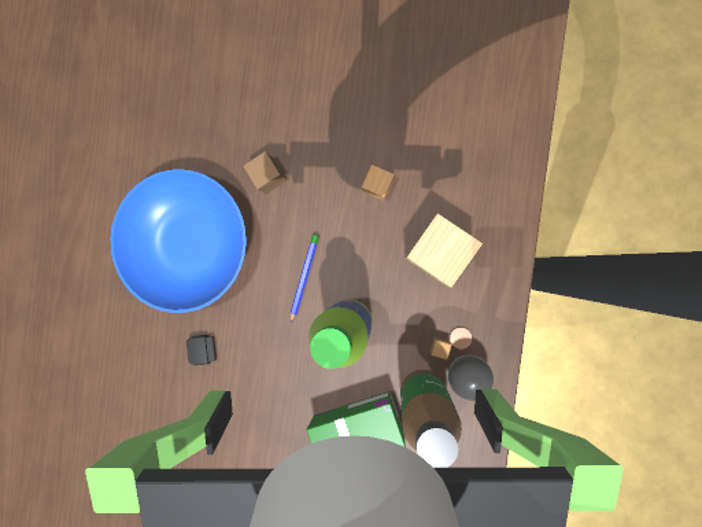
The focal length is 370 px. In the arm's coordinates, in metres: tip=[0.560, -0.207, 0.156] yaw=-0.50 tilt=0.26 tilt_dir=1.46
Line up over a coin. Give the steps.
Coin: pixel (461, 338)
Going straight down, the gripper lands at: (375, 321)
Error right in the image ≈ 0.089 m
Error up in the image ≈ -0.016 m
Image right, in the arm's axes = (cos(yaw), sin(yaw)) = (cos(-0.50), sin(-0.50)) = (0.878, -0.479)
Image up, in the arm's axes = (-sin(yaw), cos(yaw)) = (0.479, 0.878)
Move = error right × image right + error up × image up = 0.089 × (0.878, -0.479) + (-0.016) × (0.479, 0.878) = (0.070, -0.057) m
New position = tip + move = (0.560, -0.207) + (0.070, -0.057) = (0.630, -0.264) m
Length of the move = √(0.070² + (-0.057)²) = 0.090 m
Lined up already (within 0.02 m)? 0.090 ≥ 0.02, so no
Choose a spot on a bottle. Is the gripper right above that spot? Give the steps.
Bottle: pixel (336, 339)
Going straight down, the gripper lands at: (375, 321)
Error right in the image ≈ -0.023 m
Error up in the image ≈ 0.005 m (measured in the arm's xy plane; from this camera angle, the point appears below the landing spot)
Image right, in the arm's axes = (cos(yaw), sin(yaw)) = (cos(-0.50), sin(-0.50)) = (0.878, -0.479)
Image up, in the arm's axes = (-sin(yaw), cos(yaw)) = (0.479, 0.878)
Move = error right × image right + error up × image up = -0.023 × (0.878, -0.479) + 0.005 × (0.479, 0.878) = (-0.018, 0.015) m
New position = tip + move = (0.560, -0.207) + (-0.018, 0.015) = (0.542, -0.192) m
Length of the move = √((-0.018)² + 0.015²) = 0.023 m
Lined up (within 0.02 m)? 0.023 ≥ 0.02, so no
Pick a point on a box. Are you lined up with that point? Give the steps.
Box: pixel (359, 420)
Going straight down, the gripper lands at: (375, 321)
Error right in the image ≈ -0.014 m
Error up in the image ≈ -0.091 m
Image right, in the arm's axes = (cos(yaw), sin(yaw)) = (cos(-0.50), sin(-0.50)) = (0.878, -0.479)
Image up, in the arm's axes = (-sin(yaw), cos(yaw)) = (0.479, 0.878)
Move = error right × image right + error up × image up = -0.014 × (0.878, -0.479) + (-0.091) × (0.479, 0.878) = (-0.056, -0.073) m
New position = tip + move = (0.560, -0.207) + (-0.056, -0.073) = (0.504, -0.280) m
Length of the move = √((-0.056)² + (-0.073)²) = 0.092 m
Lined up (within 0.02 m)? 0.092 ≥ 0.02, so no
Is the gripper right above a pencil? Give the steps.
Pencil: pixel (303, 276)
Going straight down, the gripper lands at: (375, 321)
Error right in the image ≈ -0.076 m
Error up in the image ≈ 0.049 m
Image right, in the arm's axes = (cos(yaw), sin(yaw)) = (cos(-0.50), sin(-0.50)) = (0.878, -0.479)
Image up, in the arm's axes = (-sin(yaw), cos(yaw)) = (0.479, 0.878)
Move = error right × image right + error up × image up = -0.076 × (0.878, -0.479) + 0.049 × (0.479, 0.878) = (-0.043, 0.079) m
New position = tip + move = (0.560, -0.207) + (-0.043, 0.079) = (0.517, -0.128) m
Length of the move = √((-0.043)² + 0.079²) = 0.090 m
Lined up (within 0.02 m)? 0.090 ≥ 0.02, so no
